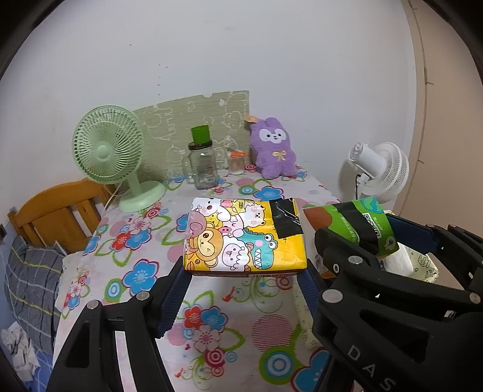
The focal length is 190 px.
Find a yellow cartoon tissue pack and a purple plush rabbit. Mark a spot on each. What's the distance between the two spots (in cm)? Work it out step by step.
Yellow cartoon tissue pack: pixel (245, 238), depth ≈ 10.9 cm
Purple plush rabbit: pixel (269, 138), depth ≈ 55.3 cm
Offset in the image plane ≈ 25.8 cm
Depth offset = 55.3 - 10.9 = 44.4 cm
Distance = √(offset in the image plane² + depth offset²) = √(25.8² + 44.4²) = 51.4 cm
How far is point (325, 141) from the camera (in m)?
0.699
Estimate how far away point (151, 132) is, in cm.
54.0
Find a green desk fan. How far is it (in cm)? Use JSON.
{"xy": [108, 139], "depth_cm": 32.4}
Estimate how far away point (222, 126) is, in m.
0.591
